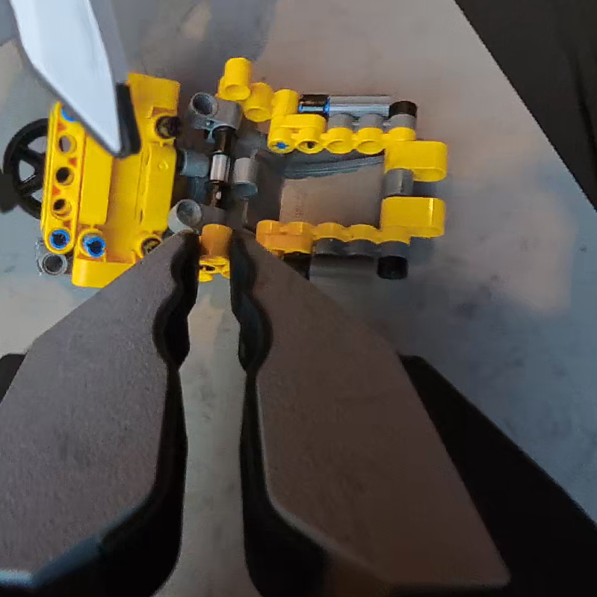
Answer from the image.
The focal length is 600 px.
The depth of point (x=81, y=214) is 0.147 metres.
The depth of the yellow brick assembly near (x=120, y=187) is 0.154 metres.
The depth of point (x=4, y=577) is 0.060 metres.
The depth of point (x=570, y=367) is 0.150 metres.
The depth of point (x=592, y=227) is 0.160 metres.
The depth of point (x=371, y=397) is 0.090 metres.
